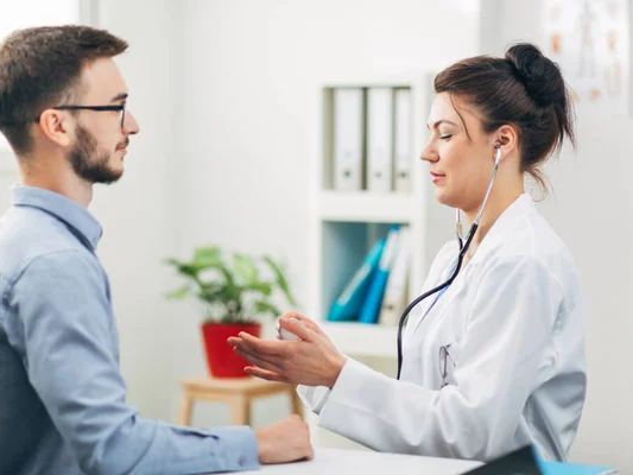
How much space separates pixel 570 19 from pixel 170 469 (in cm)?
300

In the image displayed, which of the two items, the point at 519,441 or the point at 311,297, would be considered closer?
the point at 519,441

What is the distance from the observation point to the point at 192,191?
454cm

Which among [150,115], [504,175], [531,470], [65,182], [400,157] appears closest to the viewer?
[531,470]

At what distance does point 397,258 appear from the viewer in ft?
12.0

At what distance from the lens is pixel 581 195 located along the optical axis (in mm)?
3936

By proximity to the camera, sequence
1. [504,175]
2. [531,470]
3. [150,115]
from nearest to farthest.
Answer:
1. [531,470]
2. [504,175]
3. [150,115]

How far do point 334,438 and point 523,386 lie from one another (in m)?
2.04

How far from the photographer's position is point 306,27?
4.28m

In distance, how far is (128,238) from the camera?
169 inches

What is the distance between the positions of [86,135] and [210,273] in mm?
2936

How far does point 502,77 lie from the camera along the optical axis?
199 centimetres

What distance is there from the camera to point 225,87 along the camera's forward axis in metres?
4.46

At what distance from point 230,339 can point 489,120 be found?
2.11 feet

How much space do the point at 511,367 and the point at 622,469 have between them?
2426 mm

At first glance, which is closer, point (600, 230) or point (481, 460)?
point (481, 460)

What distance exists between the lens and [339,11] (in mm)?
4213

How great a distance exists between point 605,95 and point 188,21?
1.78 metres

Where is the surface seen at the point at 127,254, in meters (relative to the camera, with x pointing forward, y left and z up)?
(4.27, 0.77, -0.07)

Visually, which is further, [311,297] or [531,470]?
[311,297]

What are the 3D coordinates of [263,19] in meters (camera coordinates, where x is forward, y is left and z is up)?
(4.37, 0.22, 0.91)

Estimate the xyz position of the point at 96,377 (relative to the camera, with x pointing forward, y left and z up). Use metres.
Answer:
(1.36, 0.28, -0.18)

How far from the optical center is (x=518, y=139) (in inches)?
77.7
